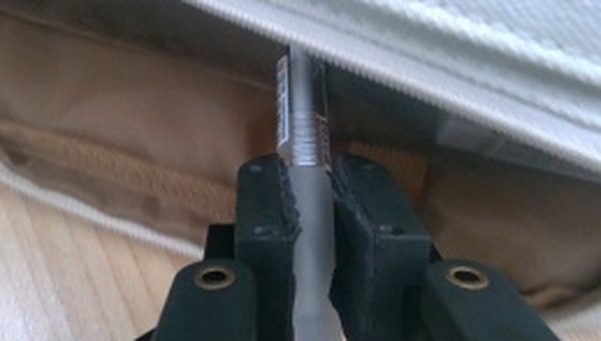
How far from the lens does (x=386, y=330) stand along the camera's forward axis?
2.74 inches

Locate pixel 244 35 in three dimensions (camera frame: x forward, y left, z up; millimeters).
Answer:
(147, 16, 39)

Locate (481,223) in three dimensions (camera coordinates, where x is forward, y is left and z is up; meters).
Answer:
(0.131, -0.045, -0.013)

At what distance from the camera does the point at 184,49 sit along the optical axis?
145mm

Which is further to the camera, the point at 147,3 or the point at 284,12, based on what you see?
the point at 147,3

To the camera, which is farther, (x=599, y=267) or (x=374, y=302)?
(x=599, y=267)

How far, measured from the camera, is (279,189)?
8.5 centimetres

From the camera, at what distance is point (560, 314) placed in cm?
12.7

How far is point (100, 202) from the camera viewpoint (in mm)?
136

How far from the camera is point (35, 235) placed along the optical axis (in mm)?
133

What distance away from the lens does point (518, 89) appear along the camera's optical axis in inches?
2.89

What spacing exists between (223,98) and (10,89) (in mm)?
64

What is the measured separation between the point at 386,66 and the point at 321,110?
2.5cm

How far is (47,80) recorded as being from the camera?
0.469ft

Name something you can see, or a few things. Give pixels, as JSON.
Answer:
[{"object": "clear pen", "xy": [300, 138]}]

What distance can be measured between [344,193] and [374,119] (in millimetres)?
42

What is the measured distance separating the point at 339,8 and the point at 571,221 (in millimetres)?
89

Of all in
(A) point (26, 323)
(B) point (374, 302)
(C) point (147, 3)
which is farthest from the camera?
(C) point (147, 3)
